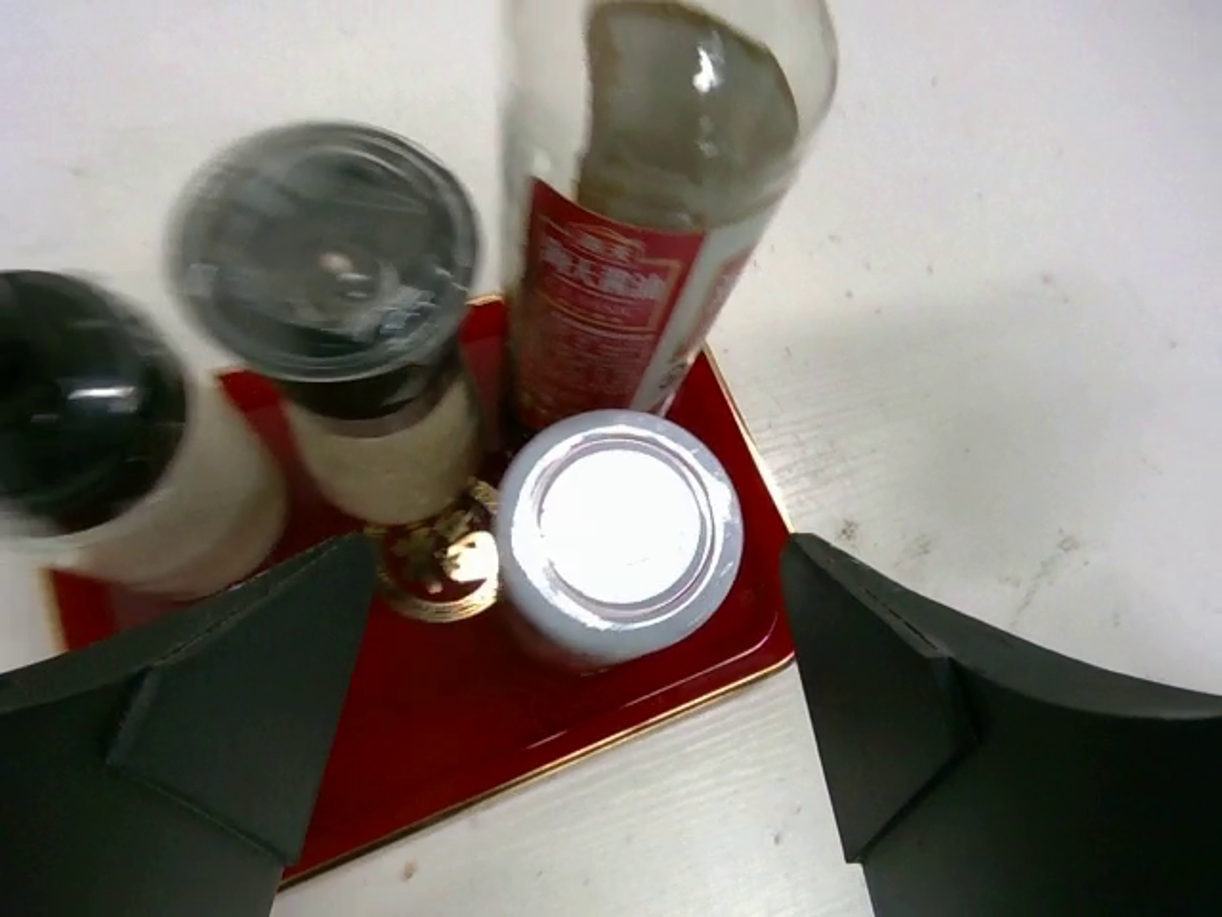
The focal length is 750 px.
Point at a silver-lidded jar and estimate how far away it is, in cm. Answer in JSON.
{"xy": [325, 256], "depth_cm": 15.1}
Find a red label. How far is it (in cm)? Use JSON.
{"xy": [600, 291], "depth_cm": 16.2}
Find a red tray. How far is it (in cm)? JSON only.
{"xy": [451, 721], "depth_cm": 25.0}
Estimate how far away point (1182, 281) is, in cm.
36.3
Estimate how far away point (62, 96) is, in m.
0.305
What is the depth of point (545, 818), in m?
0.247
